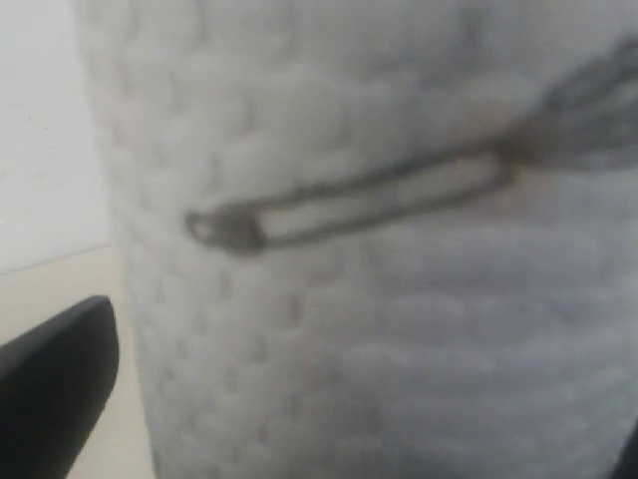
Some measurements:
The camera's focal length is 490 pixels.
What depth would a depth sensor at the camera report for the surface at column 26, row 281? -> approx. 40.1cm
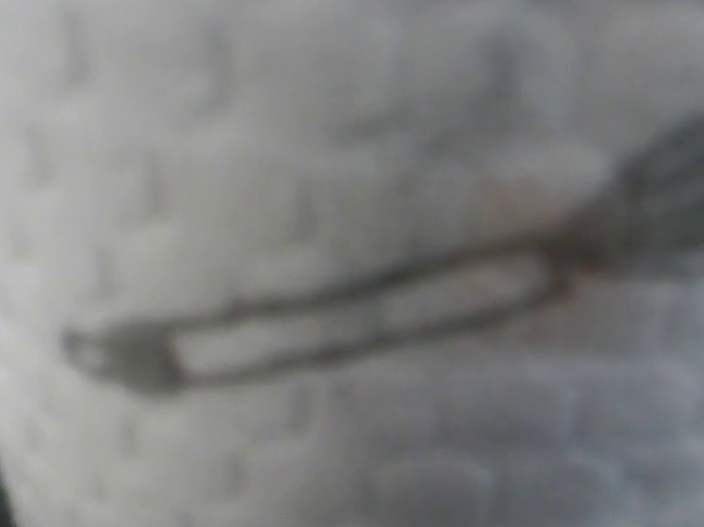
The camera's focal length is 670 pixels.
What depth would a depth sensor at the camera report for the roll at column 367, row 272? -> approx. 4.9cm
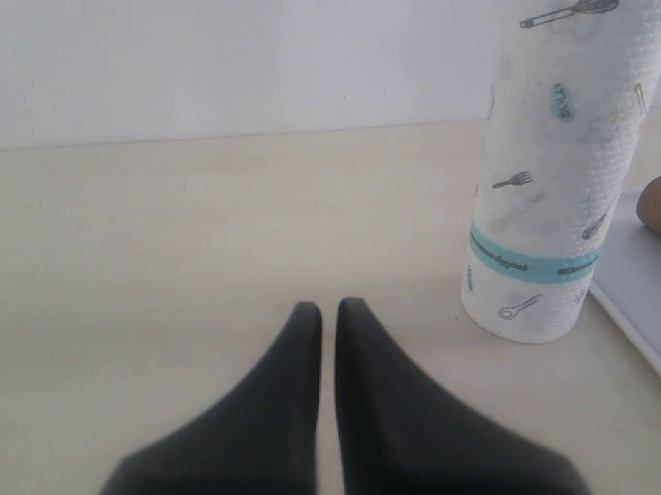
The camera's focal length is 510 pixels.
What depth would a depth sensor at the camera report for the surface at column 27, row 308? -> approx. 40.5cm
